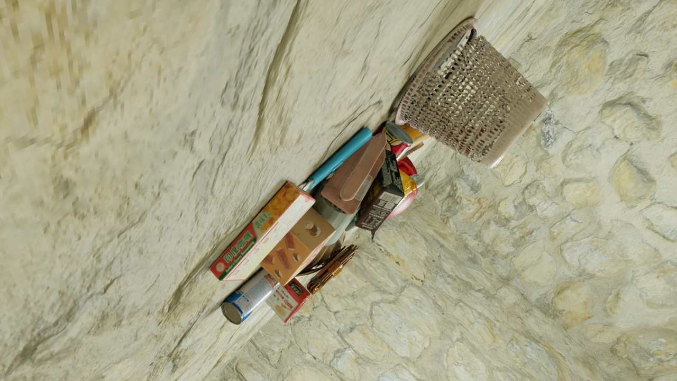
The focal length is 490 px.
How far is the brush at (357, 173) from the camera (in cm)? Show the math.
Edge pixels: (384, 133), (335, 205)
Real size across the view ≈ 14.3 cm
Size in pixels = √((384 − 335)² + (205 − 133)²) = 87 px
Depth = focal length × real size / size in pixels = 490 × 14.3 / 87 = 80.5 cm
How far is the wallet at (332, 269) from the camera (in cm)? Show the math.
Edge pixels: (309, 292), (355, 245)
Real size across the view ≈ 14.1 cm
Size in pixels = √((355 − 309)² + (292 − 245)²) = 66 px
Depth = focal length × real size / size in pixels = 490 × 14.1 / 66 = 104.7 cm
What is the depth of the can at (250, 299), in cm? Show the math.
Edge pixels: (226, 319), (271, 275)
Real size across the view ≈ 12.4 cm
Size in pixels = √((271 − 226)² + (319 − 275)²) = 63 px
Depth = focal length × real size / size in pixels = 490 × 12.4 / 63 = 96.4 cm
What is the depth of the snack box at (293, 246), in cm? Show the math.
Edge pixels: (324, 218), (272, 277)
Real size across the view ≈ 12.9 cm
Size in pixels = √((324 − 272)² + (277 − 218)²) = 79 px
Depth = focal length × real size / size in pixels = 490 × 12.9 / 79 = 80.0 cm
